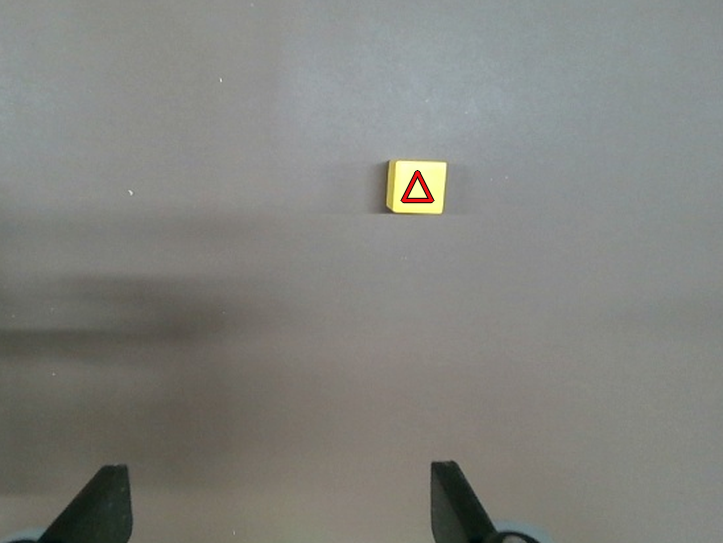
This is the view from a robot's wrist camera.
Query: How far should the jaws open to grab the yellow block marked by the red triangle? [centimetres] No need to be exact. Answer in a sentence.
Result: To fit around the yellow block marked by the red triangle, the fingers should spread 6 cm.
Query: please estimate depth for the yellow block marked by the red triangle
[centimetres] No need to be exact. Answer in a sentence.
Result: The yellow block marked by the red triangle lies at roughly 50 cm from the camera.
